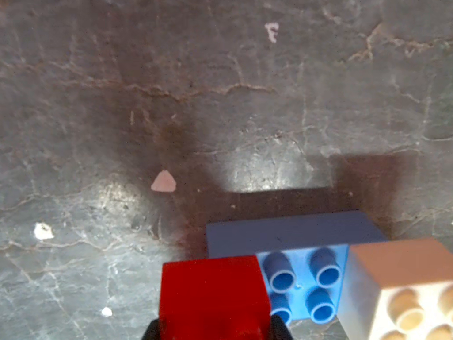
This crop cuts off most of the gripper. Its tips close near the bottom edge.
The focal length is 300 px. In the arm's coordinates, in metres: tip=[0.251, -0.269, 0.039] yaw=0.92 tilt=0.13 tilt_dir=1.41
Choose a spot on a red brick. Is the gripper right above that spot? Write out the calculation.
Red brick: pixel (214, 295)
Where the gripper would land: (215, 334)
Error right in the image ~ -0.001 m
Error up in the image ~ 0.017 m
Image right, in the arm's axes = (cos(yaw), sin(yaw)) = (cos(0.92), sin(0.92)) = (0.606, 0.796)
Image up, in the arm's axes = (-sin(yaw), cos(yaw)) = (-0.796, 0.606)
Move = error right * image right + error up * image up = -0.001 * (0.606, 0.796) + 0.017 * (-0.796, 0.606) = (-0.014, 0.010) m
Goal = tip + move = (0.251, -0.269) + (-0.014, 0.010) = (0.237, -0.259) m
Length of the move = sqrt((-0.014)**2 + 0.010**2) = 0.017 m
Lined up (within 0.02 m)? 0.017 < 0.02, so yes
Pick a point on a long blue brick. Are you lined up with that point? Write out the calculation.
Long blue brick: pixel (298, 281)
Where the gripper would land: (215, 334)
Error right in the image ~ 0.031 m
Error up in the image ~ 0.006 m
Image right, in the arm's axes = (cos(yaw), sin(yaw)) = (cos(0.92), sin(0.92)) = (0.606, 0.796)
Image up, in the arm's axes = (-sin(yaw), cos(yaw)) = (-0.796, 0.606)
Move = error right * image right + error up * image up = 0.031 * (0.606, 0.796) + 0.006 * (-0.796, 0.606) = (0.014, 0.028) m
Goal = tip + move = (0.251, -0.269) + (0.014, 0.028) = (0.265, -0.241) m
Length of the move = sqrt(0.014**2 + 0.028**2) = 0.031 m
Lined up (within 0.02 m)? 0.031 >= 0.02, so no
